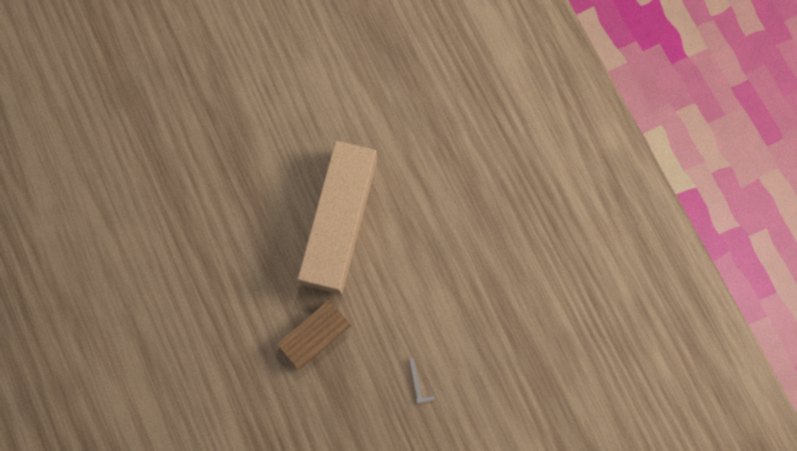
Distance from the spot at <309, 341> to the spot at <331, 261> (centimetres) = 7
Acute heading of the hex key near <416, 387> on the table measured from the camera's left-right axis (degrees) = 79
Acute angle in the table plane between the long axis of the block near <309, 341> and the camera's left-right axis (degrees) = 41
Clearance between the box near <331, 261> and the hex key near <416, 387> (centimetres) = 8
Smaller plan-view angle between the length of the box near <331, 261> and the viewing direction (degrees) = 13
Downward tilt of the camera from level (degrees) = 79
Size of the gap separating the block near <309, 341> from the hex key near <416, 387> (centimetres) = 6
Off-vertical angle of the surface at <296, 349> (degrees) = 90
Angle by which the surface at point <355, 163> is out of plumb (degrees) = 90
